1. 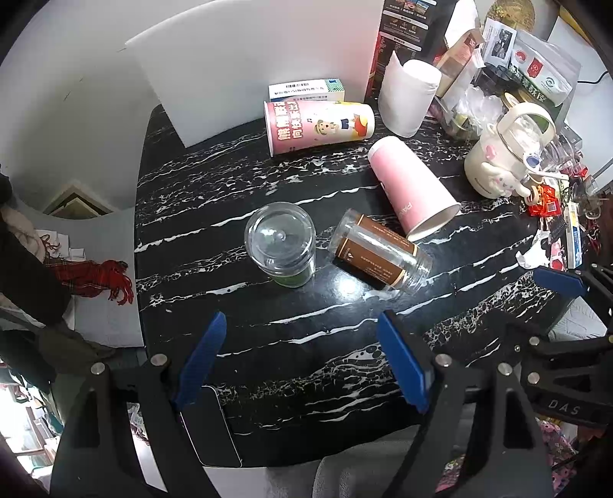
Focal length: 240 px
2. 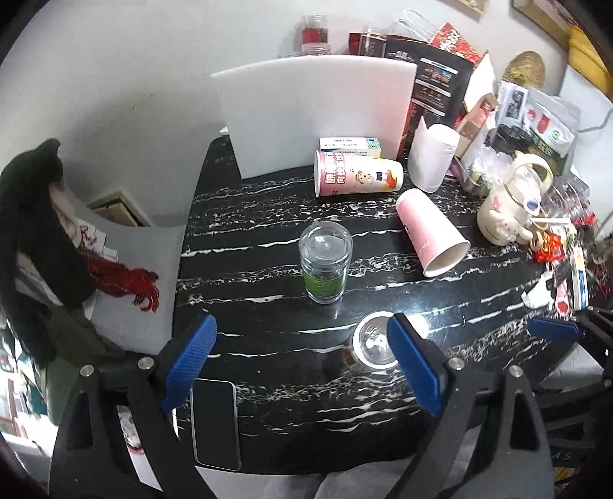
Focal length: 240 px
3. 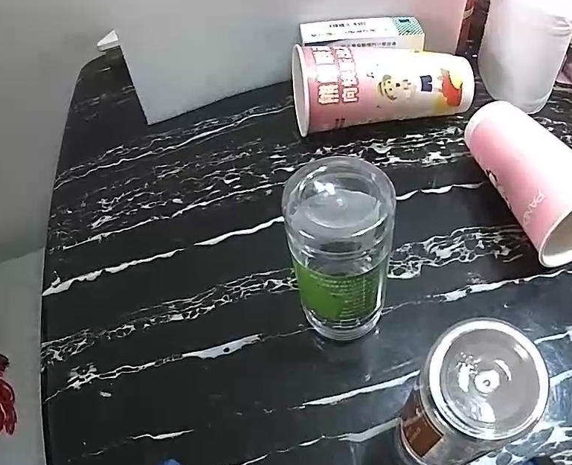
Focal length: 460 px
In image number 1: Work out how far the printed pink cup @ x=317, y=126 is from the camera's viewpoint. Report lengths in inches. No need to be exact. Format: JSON {"value_in": 12}
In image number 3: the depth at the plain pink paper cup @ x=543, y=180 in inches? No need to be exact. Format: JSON {"value_in": 12}
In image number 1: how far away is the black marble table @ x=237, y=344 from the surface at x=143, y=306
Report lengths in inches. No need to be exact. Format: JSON {"value_in": 7}
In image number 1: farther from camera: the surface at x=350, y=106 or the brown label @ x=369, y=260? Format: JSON {"value": "surface at x=350, y=106"}
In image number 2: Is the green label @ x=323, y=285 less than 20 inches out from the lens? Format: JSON {"value": true}
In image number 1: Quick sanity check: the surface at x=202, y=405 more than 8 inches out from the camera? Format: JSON {"value": true}
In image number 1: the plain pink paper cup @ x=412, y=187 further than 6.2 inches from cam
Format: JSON {"value": true}
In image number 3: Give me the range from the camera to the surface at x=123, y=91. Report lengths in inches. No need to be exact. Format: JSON {"value_in": 22}
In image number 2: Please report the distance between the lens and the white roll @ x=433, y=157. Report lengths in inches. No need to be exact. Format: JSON {"value_in": 16}
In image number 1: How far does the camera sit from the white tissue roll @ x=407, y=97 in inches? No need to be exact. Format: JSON {"value_in": 12}
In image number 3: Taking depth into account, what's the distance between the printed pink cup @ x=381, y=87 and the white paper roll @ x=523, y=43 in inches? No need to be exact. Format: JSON {"value_in": 6}
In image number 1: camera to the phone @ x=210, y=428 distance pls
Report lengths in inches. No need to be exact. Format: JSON {"value_in": 10}
